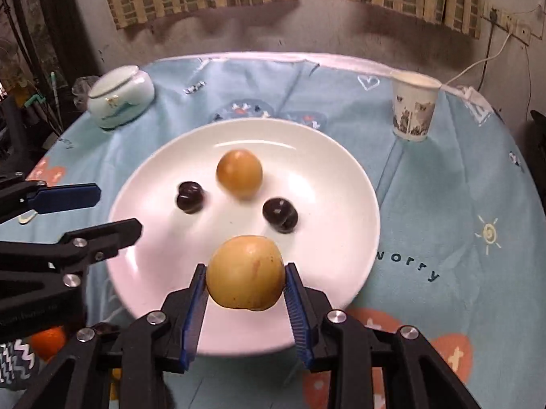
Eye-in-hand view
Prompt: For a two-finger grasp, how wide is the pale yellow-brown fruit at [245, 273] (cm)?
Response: To grasp the pale yellow-brown fruit at [245, 273], the gripper must open about 3.4 cm.

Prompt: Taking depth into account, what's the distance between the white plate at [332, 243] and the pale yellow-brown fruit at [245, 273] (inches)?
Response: Measured in 3D, the distance from the white plate at [332, 243] to the pale yellow-brown fruit at [245, 273] is 5.1 in.

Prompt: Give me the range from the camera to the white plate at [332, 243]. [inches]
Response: The estimated depth of the white plate at [332, 243] from the camera is 8.0 in.

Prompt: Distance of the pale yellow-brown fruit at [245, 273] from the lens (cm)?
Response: The distance from the camera to the pale yellow-brown fruit at [245, 273] is 9.7 cm.

